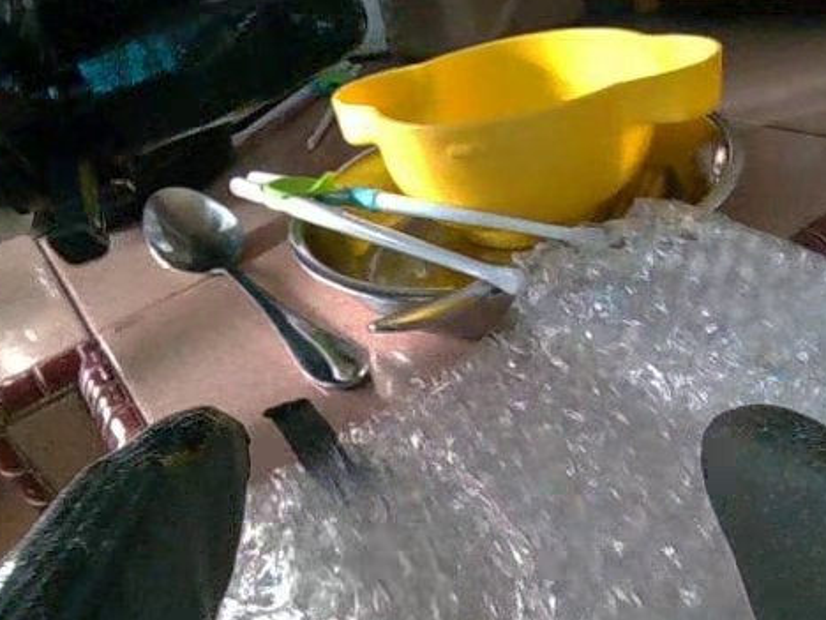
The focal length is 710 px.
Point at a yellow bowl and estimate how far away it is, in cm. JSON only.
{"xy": [526, 126], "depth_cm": 22.0}
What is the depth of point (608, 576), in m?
0.12
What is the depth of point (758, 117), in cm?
31.6
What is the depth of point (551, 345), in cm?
17.1
